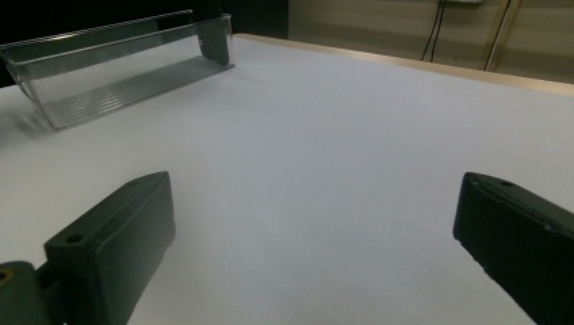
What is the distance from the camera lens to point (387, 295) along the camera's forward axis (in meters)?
0.149

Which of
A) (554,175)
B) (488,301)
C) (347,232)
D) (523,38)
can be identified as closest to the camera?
(488,301)

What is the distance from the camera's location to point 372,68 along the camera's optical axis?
0.411 metres

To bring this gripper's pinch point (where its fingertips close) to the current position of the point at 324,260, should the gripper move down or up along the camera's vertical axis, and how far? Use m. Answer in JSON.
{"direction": "down", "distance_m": 0.050}

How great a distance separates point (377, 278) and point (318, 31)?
170.4 cm

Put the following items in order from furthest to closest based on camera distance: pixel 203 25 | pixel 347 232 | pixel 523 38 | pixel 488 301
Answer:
pixel 523 38 → pixel 203 25 → pixel 347 232 → pixel 488 301

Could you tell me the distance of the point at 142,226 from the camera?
7.2 cm

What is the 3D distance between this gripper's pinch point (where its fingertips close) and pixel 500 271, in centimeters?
6.3

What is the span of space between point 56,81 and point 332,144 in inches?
10.93

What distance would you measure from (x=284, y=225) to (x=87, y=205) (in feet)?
0.489

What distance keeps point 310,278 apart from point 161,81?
1.045 ft

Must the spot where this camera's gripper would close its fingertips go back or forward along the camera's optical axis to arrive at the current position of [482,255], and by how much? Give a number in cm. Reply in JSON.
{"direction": "back", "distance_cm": 3.2}

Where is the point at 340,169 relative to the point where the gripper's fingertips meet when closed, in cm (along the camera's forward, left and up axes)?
(12.2, -3.4, 0.0)

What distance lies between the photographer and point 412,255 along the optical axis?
16.8 cm

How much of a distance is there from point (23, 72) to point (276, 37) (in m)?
1.267

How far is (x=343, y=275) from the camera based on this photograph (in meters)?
0.160

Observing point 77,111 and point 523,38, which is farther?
point 523,38

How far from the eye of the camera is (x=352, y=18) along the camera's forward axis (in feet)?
4.935

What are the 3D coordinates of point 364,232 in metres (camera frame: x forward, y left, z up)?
(0.183, -0.049, -0.044)

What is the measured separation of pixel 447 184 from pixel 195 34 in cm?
33.9

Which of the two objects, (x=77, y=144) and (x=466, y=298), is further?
(x=77, y=144)

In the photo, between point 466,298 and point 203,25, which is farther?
point 203,25

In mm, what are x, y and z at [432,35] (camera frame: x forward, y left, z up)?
(1329, -663, 574)

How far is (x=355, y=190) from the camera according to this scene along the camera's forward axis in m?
0.214

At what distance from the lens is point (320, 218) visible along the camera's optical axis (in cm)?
19.4

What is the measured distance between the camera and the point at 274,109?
0.329 meters

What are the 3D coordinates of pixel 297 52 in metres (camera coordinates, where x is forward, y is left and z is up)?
(0.490, -0.017, 0.183)
